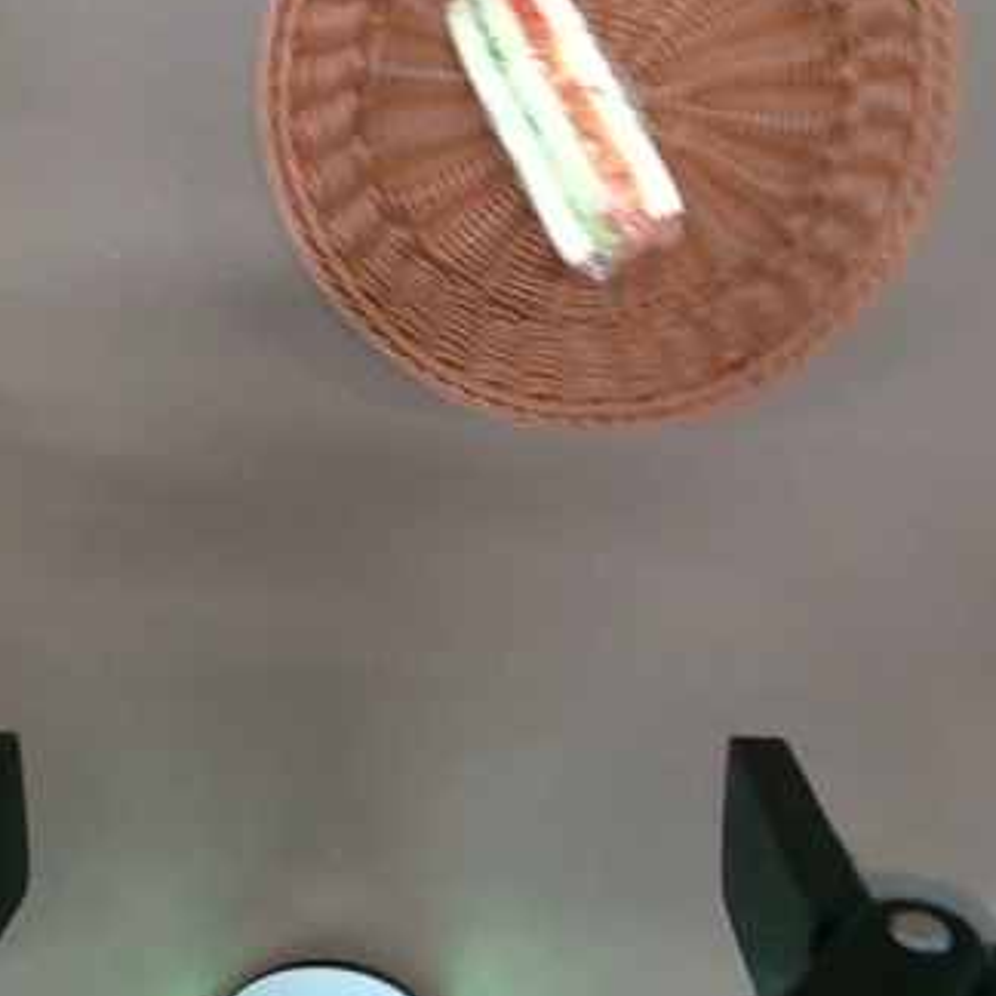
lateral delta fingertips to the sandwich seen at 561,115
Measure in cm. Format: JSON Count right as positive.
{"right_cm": 4.9}

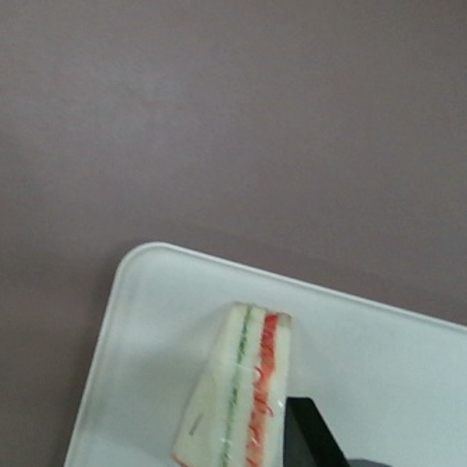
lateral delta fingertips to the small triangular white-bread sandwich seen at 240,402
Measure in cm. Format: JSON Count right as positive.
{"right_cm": 6.3}

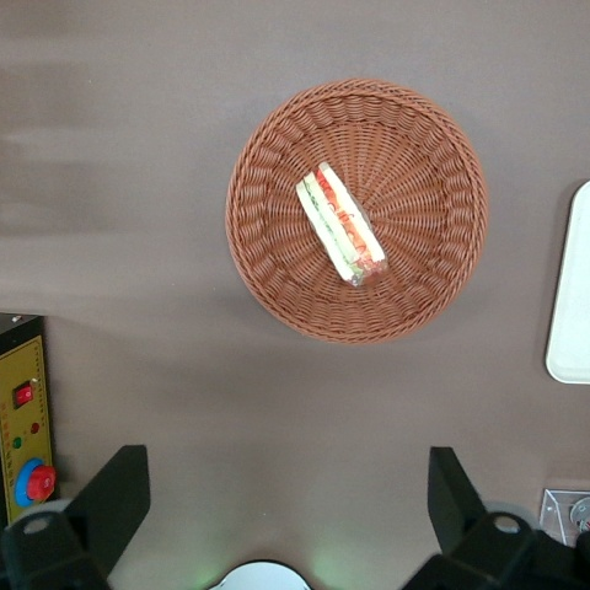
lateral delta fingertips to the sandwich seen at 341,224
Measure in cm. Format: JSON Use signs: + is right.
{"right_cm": 2.8}

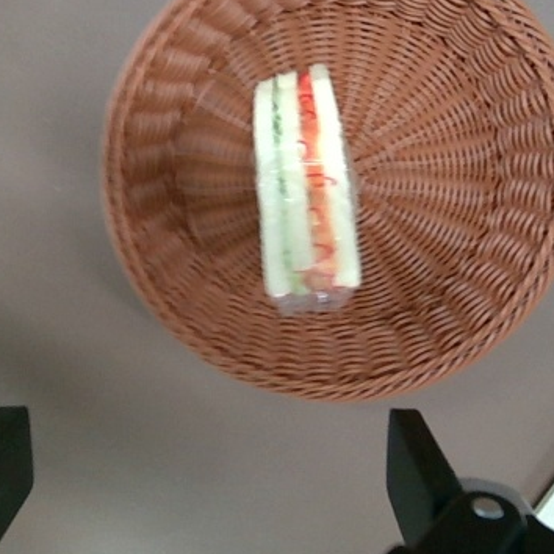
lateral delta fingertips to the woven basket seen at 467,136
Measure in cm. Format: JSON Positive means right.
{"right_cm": 15.0}

